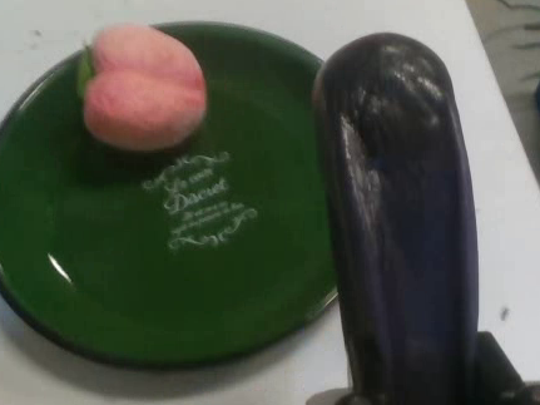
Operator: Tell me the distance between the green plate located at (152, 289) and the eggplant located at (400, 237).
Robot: The estimated distance from the eggplant to the green plate is 0.255 metres.
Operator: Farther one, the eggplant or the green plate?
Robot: Ranking the eggplant and the green plate by depth, the farther comes out as the green plate.
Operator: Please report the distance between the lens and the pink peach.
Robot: The camera sees the pink peach at a depth of 0.418 metres.
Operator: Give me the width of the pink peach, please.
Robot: The width of the pink peach is 0.070 metres.
